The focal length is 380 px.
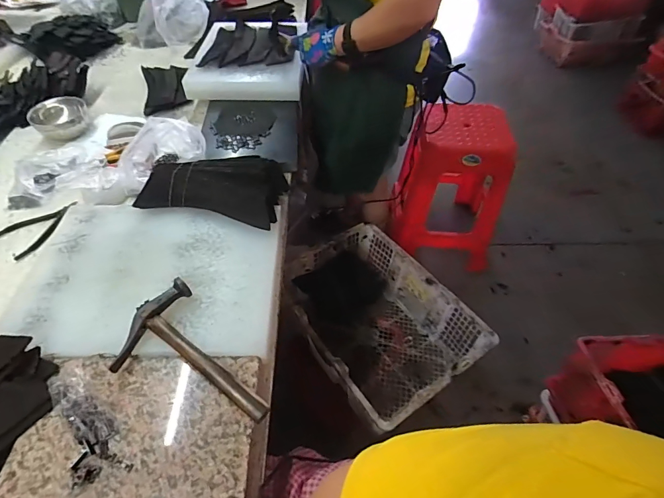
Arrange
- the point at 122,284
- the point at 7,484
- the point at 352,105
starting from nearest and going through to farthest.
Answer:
the point at 7,484
the point at 122,284
the point at 352,105

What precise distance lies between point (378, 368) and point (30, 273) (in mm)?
764

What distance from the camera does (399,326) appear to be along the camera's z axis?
105.9cm

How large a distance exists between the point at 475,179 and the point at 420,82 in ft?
2.581

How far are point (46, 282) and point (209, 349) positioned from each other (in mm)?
306

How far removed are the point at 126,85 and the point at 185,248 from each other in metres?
0.714

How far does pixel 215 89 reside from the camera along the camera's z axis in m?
0.954

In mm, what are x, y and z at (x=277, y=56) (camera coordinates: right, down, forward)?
(-143, -507, 996)

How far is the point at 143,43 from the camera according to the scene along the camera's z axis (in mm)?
1231

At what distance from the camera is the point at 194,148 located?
79.7 centimetres

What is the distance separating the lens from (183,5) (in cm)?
118.2

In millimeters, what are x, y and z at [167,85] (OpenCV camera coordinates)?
(-452, -448, 1028)

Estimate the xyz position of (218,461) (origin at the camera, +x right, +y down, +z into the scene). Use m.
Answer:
(-0.135, 0.253, 0.449)

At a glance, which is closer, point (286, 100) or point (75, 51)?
point (286, 100)

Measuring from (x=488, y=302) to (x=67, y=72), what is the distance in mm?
1569

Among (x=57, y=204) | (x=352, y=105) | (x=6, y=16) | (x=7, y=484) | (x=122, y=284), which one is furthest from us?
(x=6, y=16)

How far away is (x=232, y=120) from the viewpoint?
2.970 feet

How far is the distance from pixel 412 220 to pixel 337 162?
54.1 cm

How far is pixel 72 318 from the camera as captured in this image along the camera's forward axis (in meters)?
0.563

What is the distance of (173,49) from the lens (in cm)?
117.3

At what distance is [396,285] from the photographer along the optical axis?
3.610ft

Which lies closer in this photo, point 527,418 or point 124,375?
point 124,375
